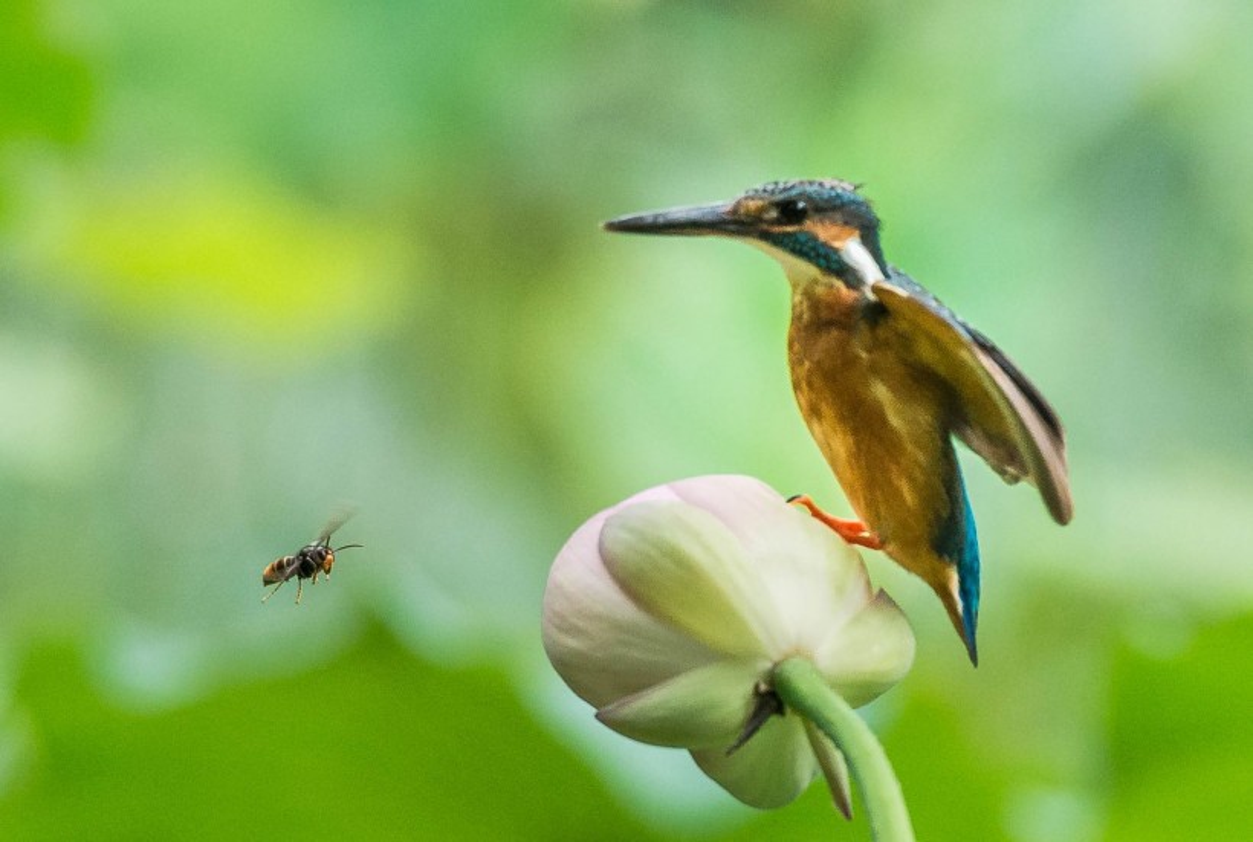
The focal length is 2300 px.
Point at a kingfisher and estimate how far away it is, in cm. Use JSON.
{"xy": [890, 385], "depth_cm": 54.4}
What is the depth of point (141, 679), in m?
0.71
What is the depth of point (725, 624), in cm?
54.4
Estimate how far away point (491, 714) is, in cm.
69.8
